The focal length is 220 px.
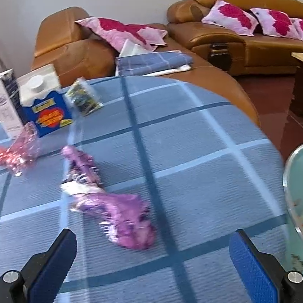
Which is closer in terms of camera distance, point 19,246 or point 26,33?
point 19,246

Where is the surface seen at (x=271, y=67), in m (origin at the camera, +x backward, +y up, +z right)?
(-1.756, 0.812, 1.102)

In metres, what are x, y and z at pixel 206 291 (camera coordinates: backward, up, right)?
(-0.140, -0.105, 0.042)

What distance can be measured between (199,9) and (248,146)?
2.243 metres

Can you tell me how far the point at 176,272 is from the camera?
0.158 m

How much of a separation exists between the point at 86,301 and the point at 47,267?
10.9cm

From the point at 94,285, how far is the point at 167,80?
38.8 centimetres

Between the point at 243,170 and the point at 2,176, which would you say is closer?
the point at 243,170

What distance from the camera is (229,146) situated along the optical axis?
261 millimetres

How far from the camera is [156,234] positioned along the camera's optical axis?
0.636ft

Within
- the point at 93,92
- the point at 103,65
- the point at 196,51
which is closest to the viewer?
the point at 93,92

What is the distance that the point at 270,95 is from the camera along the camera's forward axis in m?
1.622

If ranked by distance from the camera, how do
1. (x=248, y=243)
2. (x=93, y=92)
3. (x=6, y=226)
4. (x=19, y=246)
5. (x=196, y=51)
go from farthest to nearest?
(x=196, y=51) > (x=93, y=92) > (x=6, y=226) > (x=19, y=246) > (x=248, y=243)

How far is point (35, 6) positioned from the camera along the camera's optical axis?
1.817 meters

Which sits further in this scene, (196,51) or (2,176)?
(196,51)

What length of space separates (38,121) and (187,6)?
223.5 centimetres

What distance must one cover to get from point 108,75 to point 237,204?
1.125 m

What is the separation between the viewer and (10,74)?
1.049 feet

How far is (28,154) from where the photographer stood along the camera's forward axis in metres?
0.306

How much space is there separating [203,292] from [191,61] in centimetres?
108.1

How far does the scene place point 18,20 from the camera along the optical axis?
1834mm

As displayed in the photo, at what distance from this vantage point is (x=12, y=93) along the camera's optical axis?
1.085ft

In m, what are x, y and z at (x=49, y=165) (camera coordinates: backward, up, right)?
(-0.301, -0.019, -0.149)
